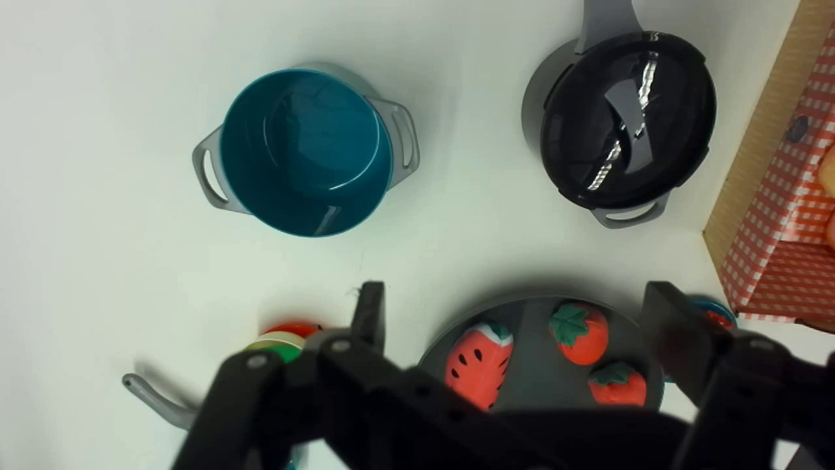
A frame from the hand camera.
Operator: In comparison with the blue pot at <311, 147>, is the dark plate at <546, 386> positioned left or right in the photo?
Robot: right
Operator: Is the lid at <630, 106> narrow enough for the robot's fingers, which open to 0.22 m?
Robot: yes
Operator: Measured from the camera, is the dark plate at <546, 386> farther or closer than the grey strap-like handle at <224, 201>?
Robot: farther
Operator: Using the grey strap-like handle as the anchor, say whether the lid is right or left of it in the image.
Robot: right
